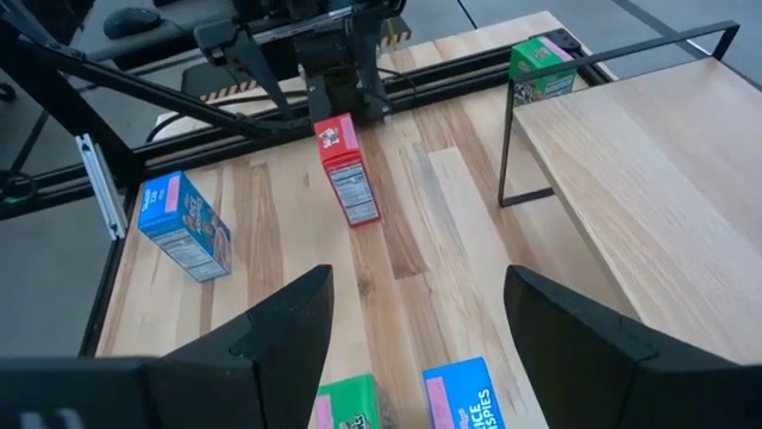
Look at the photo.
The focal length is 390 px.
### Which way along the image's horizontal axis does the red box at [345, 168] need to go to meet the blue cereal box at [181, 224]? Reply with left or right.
left

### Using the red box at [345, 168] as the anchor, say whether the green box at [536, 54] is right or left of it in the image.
right

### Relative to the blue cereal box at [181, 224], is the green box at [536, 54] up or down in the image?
up

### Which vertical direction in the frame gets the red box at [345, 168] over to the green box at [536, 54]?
up

